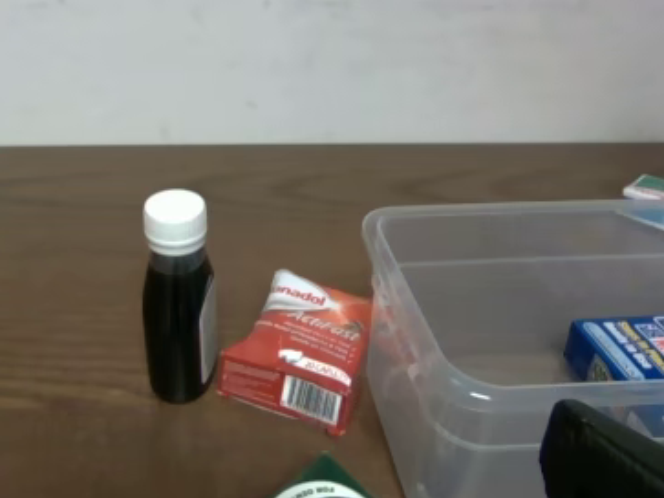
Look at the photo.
With respect to the fingers, the bottle is located on the left.
Relative to the gripper, the container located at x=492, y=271 is on the right.
Only counting the approach direction, the bottle is forward of the fingertip plane by 6.8 inches.
